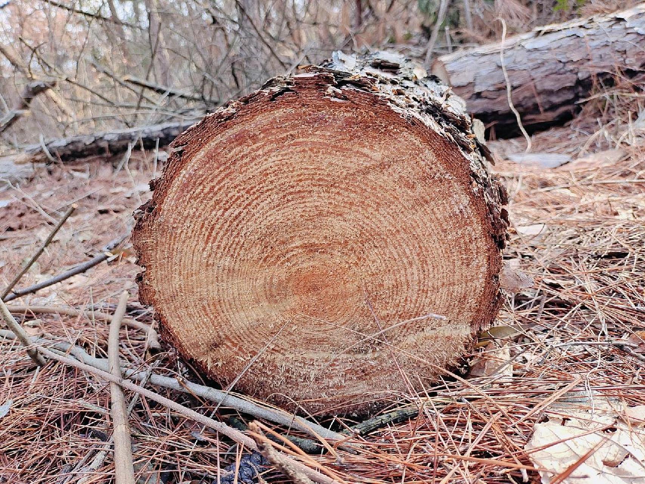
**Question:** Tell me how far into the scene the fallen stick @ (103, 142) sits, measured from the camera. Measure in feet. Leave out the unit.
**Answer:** 6.1

